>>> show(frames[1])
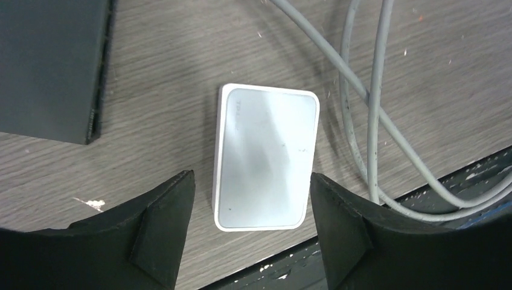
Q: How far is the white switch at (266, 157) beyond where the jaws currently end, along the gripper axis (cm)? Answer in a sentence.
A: Depth-wise, along the approach, the white switch at (266, 157) lies in front of the fingers by 2.8cm.
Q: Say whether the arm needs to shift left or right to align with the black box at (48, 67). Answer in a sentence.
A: In this image, the black box at (48, 67) sits on the gripper's left.
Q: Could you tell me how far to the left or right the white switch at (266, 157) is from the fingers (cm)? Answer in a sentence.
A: In the left-right direction, the white switch at (266, 157) is displaced from the claw by 1.0cm right.
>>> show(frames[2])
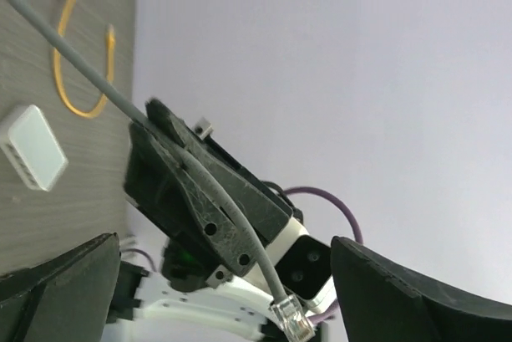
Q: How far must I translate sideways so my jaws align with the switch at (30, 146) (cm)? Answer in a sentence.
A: The sideways correction needed to align the end effector with the switch at (30, 146) is 26.0cm left.
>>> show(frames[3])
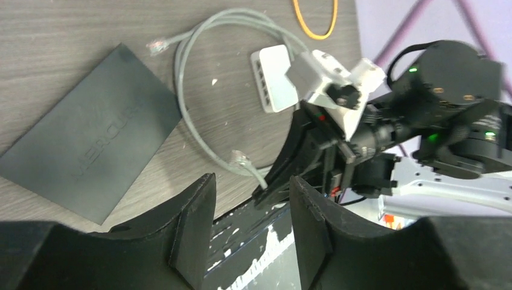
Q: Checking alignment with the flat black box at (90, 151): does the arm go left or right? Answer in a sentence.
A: Measured against the claw, the flat black box at (90, 151) lies left.
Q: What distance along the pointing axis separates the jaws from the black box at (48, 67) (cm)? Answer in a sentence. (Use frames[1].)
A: The approach depth from the fingertips to the black box at (48, 67) is about 3.8cm.
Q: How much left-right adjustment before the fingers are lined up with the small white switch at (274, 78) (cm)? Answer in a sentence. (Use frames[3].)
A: Laterally, the small white switch at (274, 78) lies away from the gripper tips by 3.3cm right.
